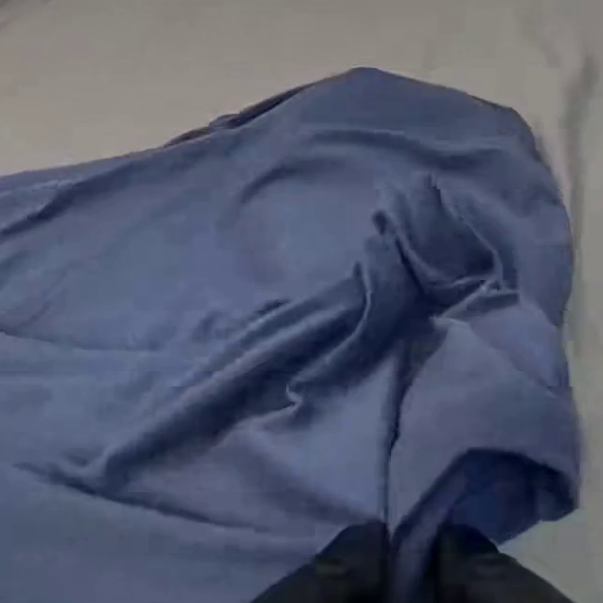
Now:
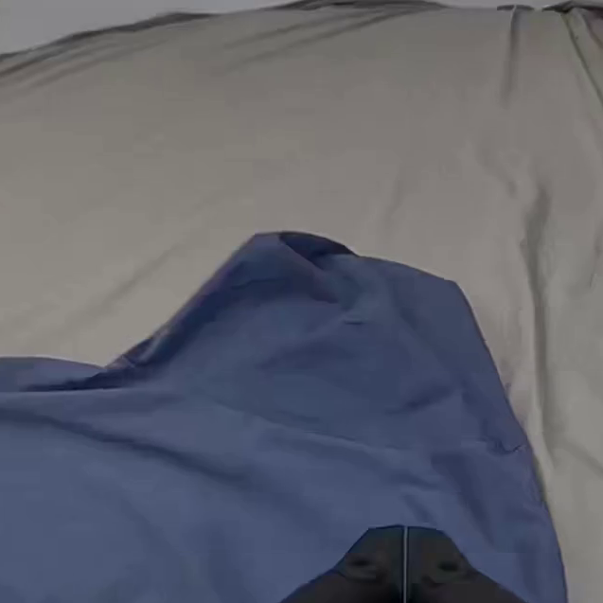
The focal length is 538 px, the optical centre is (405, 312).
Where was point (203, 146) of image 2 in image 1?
[227, 31]
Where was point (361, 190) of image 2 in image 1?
[390, 65]
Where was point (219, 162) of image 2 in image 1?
[242, 46]
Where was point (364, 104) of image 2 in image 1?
out of view
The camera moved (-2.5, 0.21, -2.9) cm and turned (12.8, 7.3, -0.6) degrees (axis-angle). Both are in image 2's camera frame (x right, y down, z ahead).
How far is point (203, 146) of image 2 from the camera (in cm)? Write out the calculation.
In image 1: (227, 31)
Lens distortion: too large to triangulate
Depth ≈ 53.6 cm
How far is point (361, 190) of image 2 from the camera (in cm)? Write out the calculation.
In image 1: (390, 65)
Lens distortion: too large to triangulate
Depth ≈ 45.2 cm
